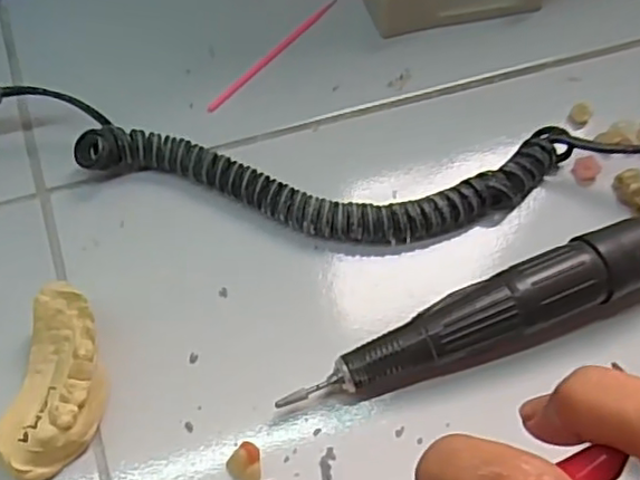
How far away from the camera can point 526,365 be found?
29.2cm

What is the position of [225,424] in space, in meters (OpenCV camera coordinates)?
(-0.037, 0.072, 0.268)

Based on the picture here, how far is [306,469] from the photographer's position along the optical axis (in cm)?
26.3

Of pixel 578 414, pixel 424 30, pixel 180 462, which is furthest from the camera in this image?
pixel 424 30

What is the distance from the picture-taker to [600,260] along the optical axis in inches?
10.97

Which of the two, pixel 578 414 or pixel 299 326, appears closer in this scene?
pixel 578 414

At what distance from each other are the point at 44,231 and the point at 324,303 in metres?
0.13

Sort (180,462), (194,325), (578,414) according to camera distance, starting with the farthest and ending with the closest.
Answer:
1. (194,325)
2. (180,462)
3. (578,414)

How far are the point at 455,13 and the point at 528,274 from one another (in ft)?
0.50

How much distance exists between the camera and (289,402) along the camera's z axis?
26.7 cm

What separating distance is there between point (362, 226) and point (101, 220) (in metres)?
0.12

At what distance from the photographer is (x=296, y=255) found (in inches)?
11.93

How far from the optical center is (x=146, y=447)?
0.26 m

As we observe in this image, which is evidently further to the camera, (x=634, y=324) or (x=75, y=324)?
(x=634, y=324)

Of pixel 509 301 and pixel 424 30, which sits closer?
pixel 509 301

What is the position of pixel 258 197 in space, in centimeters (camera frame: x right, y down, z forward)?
(-2.7, -1.8, 30.3)

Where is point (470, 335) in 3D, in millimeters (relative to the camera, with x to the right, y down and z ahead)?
(58, 37, 270)

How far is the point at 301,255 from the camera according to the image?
303 millimetres

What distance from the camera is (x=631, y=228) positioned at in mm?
296

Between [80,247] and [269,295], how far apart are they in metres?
0.09

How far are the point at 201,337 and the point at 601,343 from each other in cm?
16.5

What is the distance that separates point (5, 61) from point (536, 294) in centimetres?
27.2

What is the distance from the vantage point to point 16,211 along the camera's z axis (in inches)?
12.03
